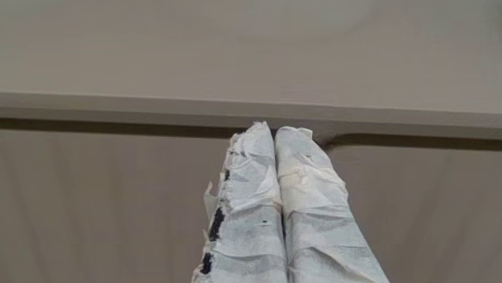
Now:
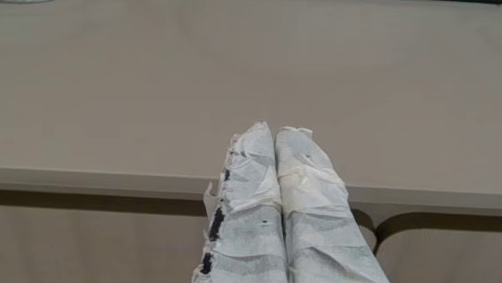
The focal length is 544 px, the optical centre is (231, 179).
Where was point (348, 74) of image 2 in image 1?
[297, 22]
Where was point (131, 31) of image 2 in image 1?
out of view
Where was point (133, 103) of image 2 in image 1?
[107, 44]
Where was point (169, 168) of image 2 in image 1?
[137, 91]
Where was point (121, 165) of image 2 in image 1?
[96, 89]
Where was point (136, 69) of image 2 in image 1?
[110, 18]
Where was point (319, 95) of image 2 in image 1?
[270, 37]
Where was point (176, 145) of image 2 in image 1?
[143, 74]
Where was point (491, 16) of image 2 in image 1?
out of view
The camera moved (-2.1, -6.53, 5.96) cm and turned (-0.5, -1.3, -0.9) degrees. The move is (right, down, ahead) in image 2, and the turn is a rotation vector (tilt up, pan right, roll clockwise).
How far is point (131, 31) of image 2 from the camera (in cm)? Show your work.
In image 1: out of view, so can't triangulate
Depth ≈ 47.7 cm
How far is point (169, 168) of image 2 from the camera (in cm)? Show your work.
In image 1: (137, 91)
Lens distortion: small
With the camera's turn undone = (137, 91) rotated by (0.5, 1.3, 0.9) degrees = (151, 85)
Disparity in y = 85 − 168 = -83 px
Pixels from centre = 85 − 179 = -94 px
Depth = (focal length × move down − pixels from centre × move ahead) ÷ disparity = (544 × (-6.53) − (-94) × 5.96) ÷ (-83) = (-3552.32 − (-560.24)) ÷ (-83) = -2992.08 ÷ (-83) = 36.0 cm
